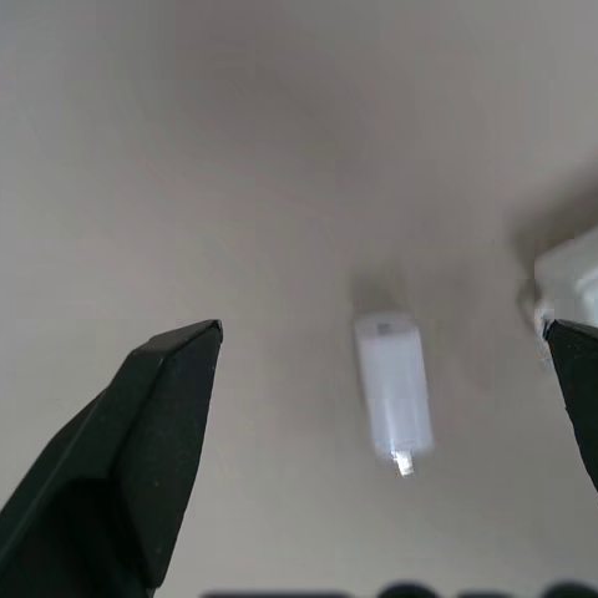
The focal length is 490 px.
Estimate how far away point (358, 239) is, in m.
0.202
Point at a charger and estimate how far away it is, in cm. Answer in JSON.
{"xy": [391, 386], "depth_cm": 18.2}
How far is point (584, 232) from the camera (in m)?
0.201
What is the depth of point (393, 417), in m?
0.182
